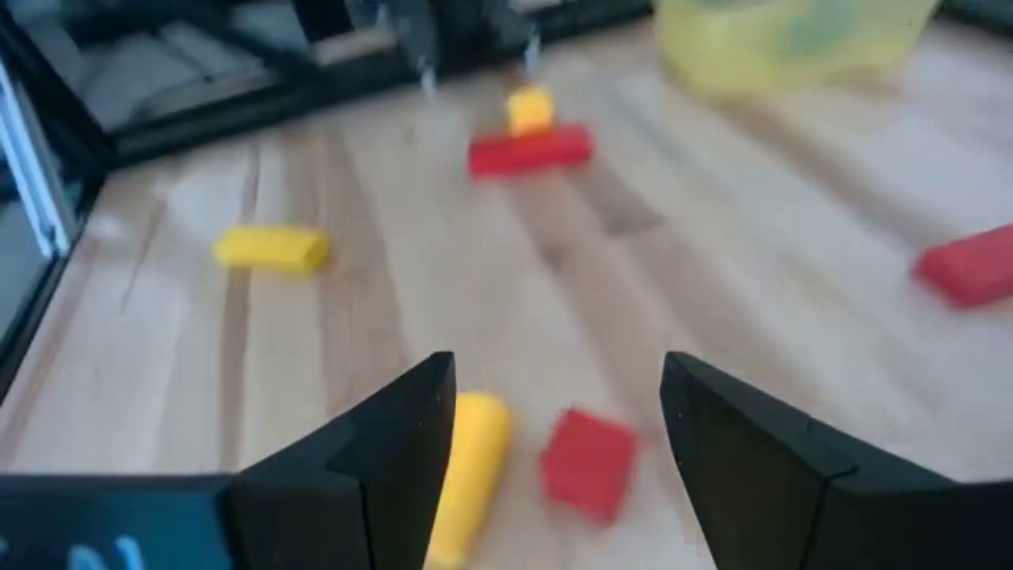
Prompt: Would the camera flash's light be stronger by the time it reached the red bar than at the red cube at pixel (589, 459)?
a) yes
b) no
Response: b

Prompt: Switching sharp focus from the red cube at pixel (589, 459) to the red bar, should the focus distance move farther or nearer?
a) farther
b) nearer
Response: a

